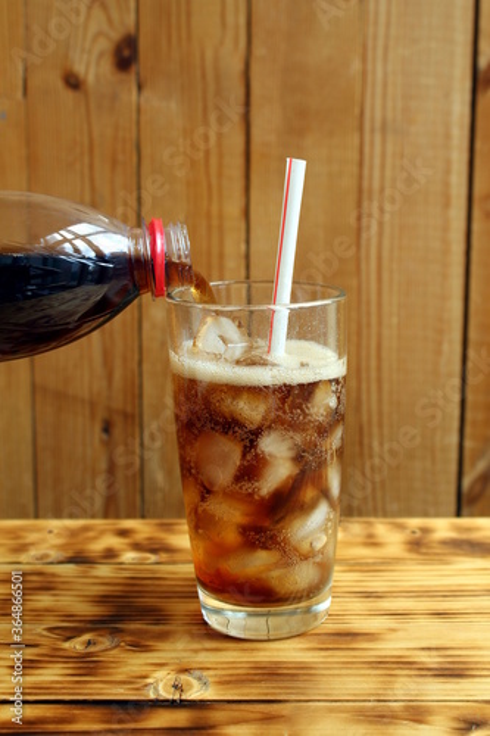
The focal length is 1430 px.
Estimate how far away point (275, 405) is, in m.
0.576
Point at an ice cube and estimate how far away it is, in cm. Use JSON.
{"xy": [217, 460], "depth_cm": 58.6}
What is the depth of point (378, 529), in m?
0.703
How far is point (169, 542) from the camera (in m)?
0.692
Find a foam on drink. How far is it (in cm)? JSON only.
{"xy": [261, 374], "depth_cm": 57.5}
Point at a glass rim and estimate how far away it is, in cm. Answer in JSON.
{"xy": [264, 305], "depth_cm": 58.0}
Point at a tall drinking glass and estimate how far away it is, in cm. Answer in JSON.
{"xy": [259, 452], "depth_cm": 57.9}
